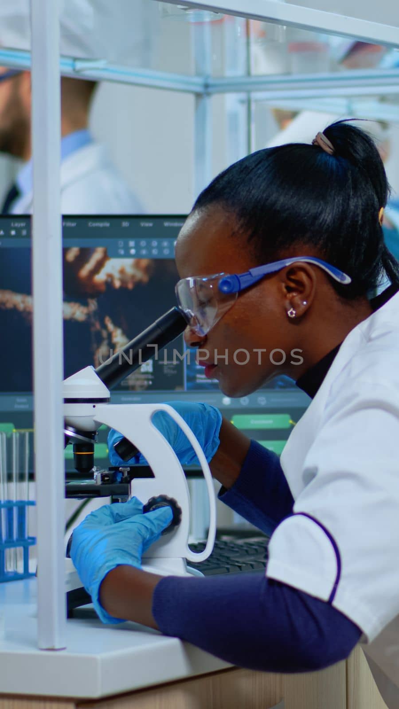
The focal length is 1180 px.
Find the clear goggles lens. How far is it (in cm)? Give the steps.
Pixel: (203, 301)
Edges: (198, 276), (208, 332)
Size in pixels = sqrt((208 - 198)^2 + (332 - 276)^2) = 57 px
Real size: about 6.4 cm
Distance from the camera = focal length * real size / size in pixels = 1180 * 6.4 / 57 = 132.5 cm
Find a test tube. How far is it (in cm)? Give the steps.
Pixel: (23, 499)
Edges: (24, 431), (24, 571)
Size in pixels = 571 - 431 = 140 px
Real size: about 17.8 cm
Distance from the camera = focal length * real size / size in pixels = 1180 * 17.8 / 140 = 150.0 cm
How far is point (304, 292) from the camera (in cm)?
127.7
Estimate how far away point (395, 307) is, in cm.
125.7
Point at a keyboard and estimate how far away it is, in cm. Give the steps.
Pixel: (233, 555)
Edges: (187, 562), (267, 549)
Size in pixels = sqrt((267 - 187)^2 + (562 - 549)^2) = 81 px
Real size: about 9.9 cm
Distance from the camera = focal length * real size / size in pixels = 1180 * 9.9 / 81 = 144.2 cm
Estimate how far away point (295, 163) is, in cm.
130.2
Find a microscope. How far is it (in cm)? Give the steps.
Pixel: (133, 441)
Edges: (119, 352), (150, 570)
Size in pixels = sqrt((150 - 119)^2 + (570 - 352)^2) = 220 px
Real size: about 24.4 cm
Distance from the camera = focal length * real size / size in pixels = 1180 * 24.4 / 220 = 130.9 cm
